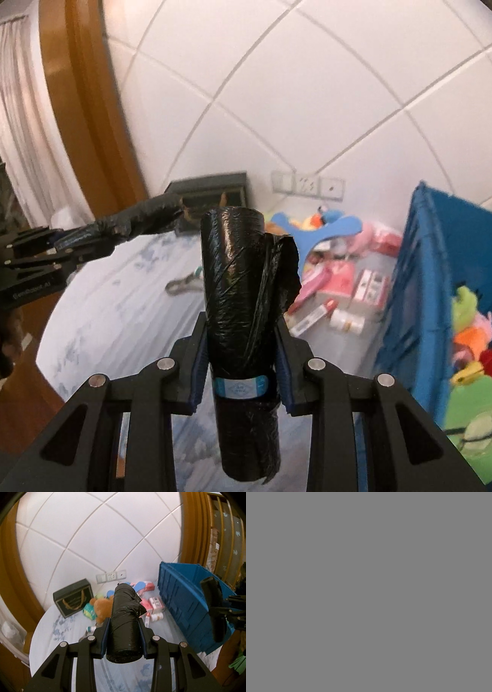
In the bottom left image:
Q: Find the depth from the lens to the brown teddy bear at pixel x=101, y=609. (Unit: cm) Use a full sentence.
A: As far as I can tell, the brown teddy bear at pixel x=101, y=609 is 49.5 centimeters from the camera.
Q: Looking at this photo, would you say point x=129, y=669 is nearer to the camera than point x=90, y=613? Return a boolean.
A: true
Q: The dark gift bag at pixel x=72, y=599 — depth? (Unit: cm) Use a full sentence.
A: The depth of the dark gift bag at pixel x=72, y=599 is 57.9 centimeters.
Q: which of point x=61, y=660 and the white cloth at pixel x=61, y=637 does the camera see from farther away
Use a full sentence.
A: Of the pair point x=61, y=660 and the white cloth at pixel x=61, y=637, the one farther out is the white cloth at pixel x=61, y=637.
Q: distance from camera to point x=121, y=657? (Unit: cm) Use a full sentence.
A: From the viewpoint of this photo, point x=121, y=657 is 7.9 centimeters away.
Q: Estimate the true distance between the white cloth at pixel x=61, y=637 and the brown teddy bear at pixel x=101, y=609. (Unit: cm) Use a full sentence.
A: Measured in 3D, the distance from the white cloth at pixel x=61, y=637 to the brown teddy bear at pixel x=101, y=609 is 34.9 centimeters.
